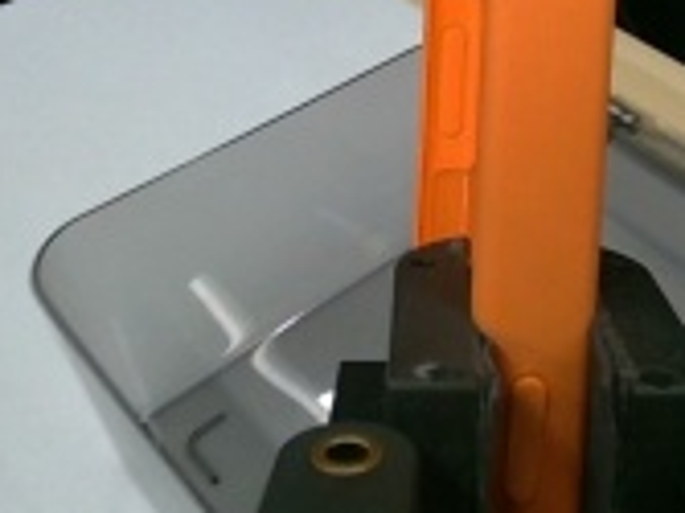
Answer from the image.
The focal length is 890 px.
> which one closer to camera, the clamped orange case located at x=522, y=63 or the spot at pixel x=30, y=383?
The clamped orange case located at x=522, y=63.
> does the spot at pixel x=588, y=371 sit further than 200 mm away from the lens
Nope.
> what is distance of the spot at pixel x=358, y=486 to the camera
Approx. 64 mm.
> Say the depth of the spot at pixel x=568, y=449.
Approx. 80 mm.
